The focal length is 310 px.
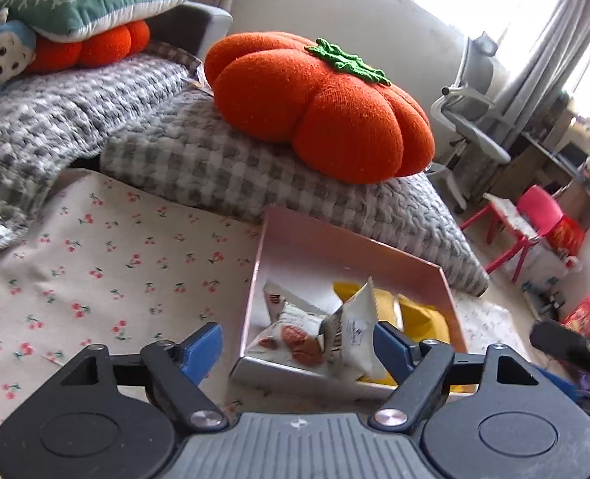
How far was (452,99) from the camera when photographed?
1.50 metres

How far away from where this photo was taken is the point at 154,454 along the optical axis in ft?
0.14

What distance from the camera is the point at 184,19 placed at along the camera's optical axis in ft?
1.80

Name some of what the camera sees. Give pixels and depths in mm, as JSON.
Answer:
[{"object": "shallow pink rectangular cardboard box", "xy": [313, 241], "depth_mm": 377}, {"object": "grey-and-white checked quilted sofa cover", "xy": [199, 153], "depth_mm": 339}, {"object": "green stalk", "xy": [349, 64], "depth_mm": 376}]

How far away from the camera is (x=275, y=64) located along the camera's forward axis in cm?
32.6

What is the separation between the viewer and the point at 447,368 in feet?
0.26

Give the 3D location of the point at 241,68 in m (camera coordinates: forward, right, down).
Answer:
(0.326, -0.063, -0.202)

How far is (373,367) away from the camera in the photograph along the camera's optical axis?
0.658 feet

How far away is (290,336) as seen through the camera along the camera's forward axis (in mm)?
224

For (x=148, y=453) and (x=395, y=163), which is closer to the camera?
(x=148, y=453)

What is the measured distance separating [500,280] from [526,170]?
3.520ft

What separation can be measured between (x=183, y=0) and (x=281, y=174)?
0.52 metres

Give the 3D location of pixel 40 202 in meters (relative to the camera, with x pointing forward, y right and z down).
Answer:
(0.230, -0.249, -0.040)

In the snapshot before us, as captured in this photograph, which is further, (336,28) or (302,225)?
(336,28)

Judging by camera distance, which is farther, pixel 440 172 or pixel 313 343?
pixel 440 172

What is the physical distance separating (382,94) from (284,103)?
15.2 cm

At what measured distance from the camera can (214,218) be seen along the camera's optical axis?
355mm

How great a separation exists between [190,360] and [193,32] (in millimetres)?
730
